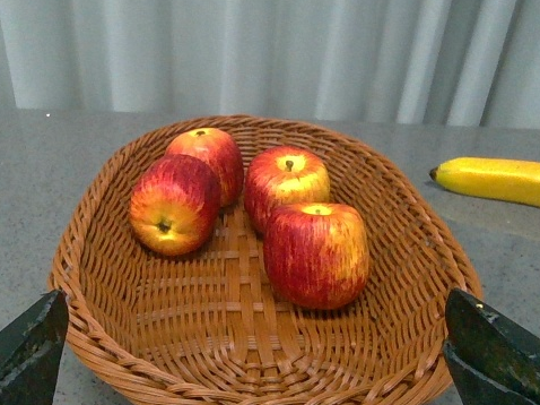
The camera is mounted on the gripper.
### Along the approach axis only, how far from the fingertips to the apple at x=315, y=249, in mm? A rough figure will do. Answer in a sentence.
The approach-axis offset between the TCP and the apple at x=315, y=249 is 135 mm.

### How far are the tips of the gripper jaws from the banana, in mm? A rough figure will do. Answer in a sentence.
The distance separating the banana from the fingertips is 448 mm.

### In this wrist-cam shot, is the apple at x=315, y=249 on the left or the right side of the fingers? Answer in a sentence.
The lateral correction needed for the apple at x=315, y=249 is to the right.

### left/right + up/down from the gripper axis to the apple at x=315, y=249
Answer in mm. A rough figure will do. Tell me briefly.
Go 53 mm right and 85 mm down.

